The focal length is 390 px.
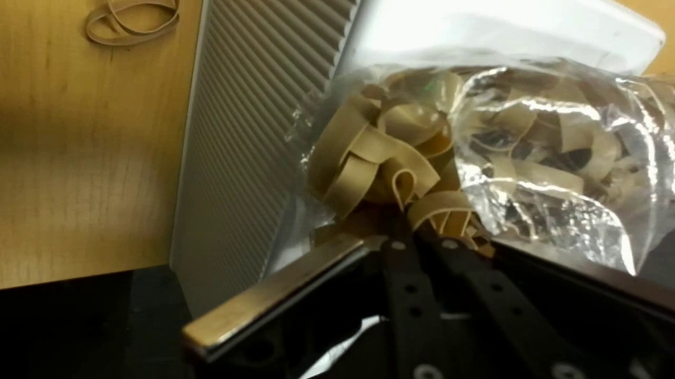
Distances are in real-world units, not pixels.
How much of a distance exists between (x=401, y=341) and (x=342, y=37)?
11.8 cm

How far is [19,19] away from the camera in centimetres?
22.1

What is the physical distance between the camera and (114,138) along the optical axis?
29.2 centimetres

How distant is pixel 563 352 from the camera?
0.239ft

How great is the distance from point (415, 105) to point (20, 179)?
11.39 inches

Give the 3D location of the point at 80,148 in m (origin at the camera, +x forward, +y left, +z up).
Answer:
(0.286, 0.189, 0.030)

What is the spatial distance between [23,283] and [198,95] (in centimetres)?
23.1

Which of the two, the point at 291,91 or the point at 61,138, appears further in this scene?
the point at 61,138

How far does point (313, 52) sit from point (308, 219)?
0.268 feet

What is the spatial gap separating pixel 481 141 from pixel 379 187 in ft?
0.16

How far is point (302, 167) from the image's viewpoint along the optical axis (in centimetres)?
18.0

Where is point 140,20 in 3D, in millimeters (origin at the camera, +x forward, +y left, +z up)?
(250, 127, 109)

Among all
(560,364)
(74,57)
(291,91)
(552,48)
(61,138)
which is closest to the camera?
(560,364)

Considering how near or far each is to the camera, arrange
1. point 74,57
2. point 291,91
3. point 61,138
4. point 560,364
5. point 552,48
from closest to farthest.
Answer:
point 560,364
point 291,91
point 552,48
point 74,57
point 61,138

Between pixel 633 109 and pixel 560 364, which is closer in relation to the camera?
pixel 560 364

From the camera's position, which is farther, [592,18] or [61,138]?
[61,138]

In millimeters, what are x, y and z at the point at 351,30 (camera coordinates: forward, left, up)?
(149, -6, 61)

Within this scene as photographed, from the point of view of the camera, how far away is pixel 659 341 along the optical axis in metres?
0.09

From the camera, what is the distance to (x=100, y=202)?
32.3cm

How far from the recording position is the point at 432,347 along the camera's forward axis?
2.96 inches

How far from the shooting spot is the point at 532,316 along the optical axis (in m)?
0.08

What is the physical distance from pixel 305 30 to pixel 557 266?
13.4 centimetres

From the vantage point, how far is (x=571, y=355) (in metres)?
0.07
